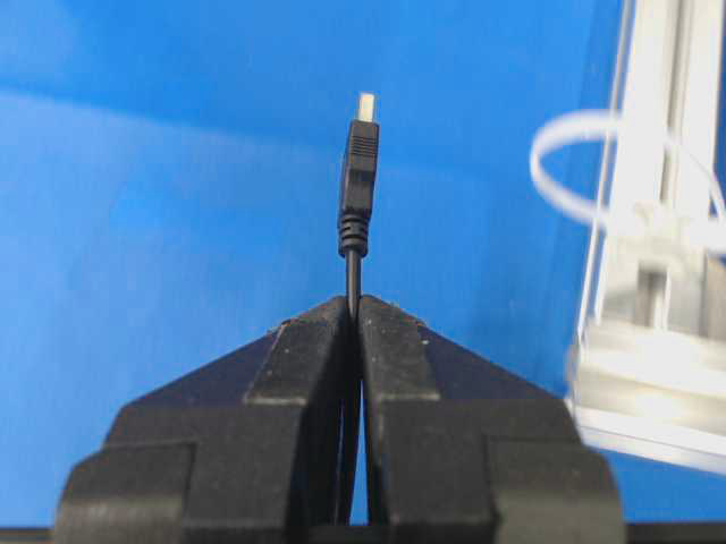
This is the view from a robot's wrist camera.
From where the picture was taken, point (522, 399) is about 82 millimeters away.
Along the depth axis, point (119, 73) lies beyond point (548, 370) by 60 millimeters.
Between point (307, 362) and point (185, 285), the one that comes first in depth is point (307, 362).
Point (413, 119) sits 271 millimeters from the camera.
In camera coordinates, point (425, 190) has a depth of 258 millimeters.
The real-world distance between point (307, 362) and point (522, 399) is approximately 32 millimeters.
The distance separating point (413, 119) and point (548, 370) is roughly 104 millimeters.
